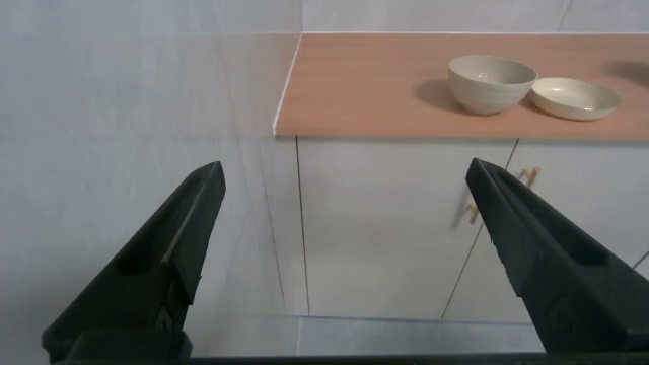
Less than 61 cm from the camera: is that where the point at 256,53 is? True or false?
True
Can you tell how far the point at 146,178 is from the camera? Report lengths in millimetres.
Estimated at 189 mm.
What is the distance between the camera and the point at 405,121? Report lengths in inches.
It's roughly 22.0 in from the lens.
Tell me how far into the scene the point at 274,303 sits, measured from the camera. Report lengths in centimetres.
About 61.9 cm from the camera.
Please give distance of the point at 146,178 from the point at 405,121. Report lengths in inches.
Straight line: 17.8 in.
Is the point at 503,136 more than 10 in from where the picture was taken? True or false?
True
